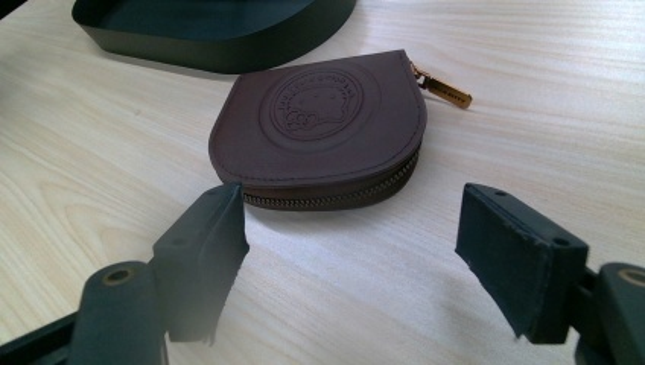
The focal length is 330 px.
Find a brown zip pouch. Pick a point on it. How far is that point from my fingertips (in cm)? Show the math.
Where the fingertips would meet: pixel (348, 201), depth: about 11.2 cm
Brown zip pouch: pixel (317, 136), depth: about 15.6 cm
Ahead = object depth - fingertip depth = 15.6 - 11.2 = 4.4 cm
Right of the fingertips: about -1.1 cm
Down from the fingertips: about -2.8 cm
Total distance = sqrt(ahead^2 + right^2 + down^2) = sqrt(4.4^2 + (-1.1)^2 + (-2.8)^2) = 5.3 cm
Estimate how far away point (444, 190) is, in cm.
15.4
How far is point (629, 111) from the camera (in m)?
0.15
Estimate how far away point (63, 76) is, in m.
0.32
